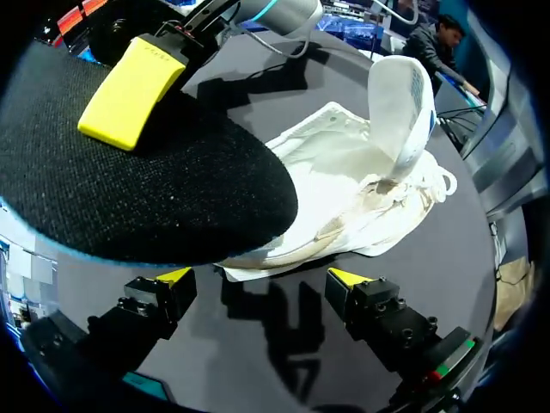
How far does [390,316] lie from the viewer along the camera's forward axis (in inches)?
2.04

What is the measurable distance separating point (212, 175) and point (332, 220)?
0.214ft

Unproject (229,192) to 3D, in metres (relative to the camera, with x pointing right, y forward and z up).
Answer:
(-0.015, 0.067, 0.005)

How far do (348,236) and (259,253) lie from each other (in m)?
0.057

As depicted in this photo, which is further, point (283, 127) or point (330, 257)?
point (283, 127)

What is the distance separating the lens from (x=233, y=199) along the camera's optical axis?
0.067 metres

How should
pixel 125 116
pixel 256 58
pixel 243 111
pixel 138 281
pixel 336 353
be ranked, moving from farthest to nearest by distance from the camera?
1. pixel 256 58
2. pixel 243 111
3. pixel 336 353
4. pixel 138 281
5. pixel 125 116

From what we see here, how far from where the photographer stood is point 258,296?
167mm

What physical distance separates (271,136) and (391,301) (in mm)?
237

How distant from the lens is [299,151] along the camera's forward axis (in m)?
0.132

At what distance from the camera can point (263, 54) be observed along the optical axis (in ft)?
1.232

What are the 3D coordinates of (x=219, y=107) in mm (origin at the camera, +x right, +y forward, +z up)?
(-88, 282, 176)

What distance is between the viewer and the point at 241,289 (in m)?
0.171

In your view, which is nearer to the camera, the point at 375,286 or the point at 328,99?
the point at 375,286

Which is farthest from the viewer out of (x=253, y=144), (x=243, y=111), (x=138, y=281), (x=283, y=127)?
(x=243, y=111)

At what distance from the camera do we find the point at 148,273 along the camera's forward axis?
0.593 feet

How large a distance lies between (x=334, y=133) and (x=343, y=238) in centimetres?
7.3

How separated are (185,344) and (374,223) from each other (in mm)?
229

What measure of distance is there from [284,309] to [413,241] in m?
0.175

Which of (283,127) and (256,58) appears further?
(256,58)

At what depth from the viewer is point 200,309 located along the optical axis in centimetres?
16.3

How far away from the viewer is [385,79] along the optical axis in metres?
0.068

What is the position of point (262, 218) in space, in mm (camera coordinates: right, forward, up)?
(-3, 75, -5)
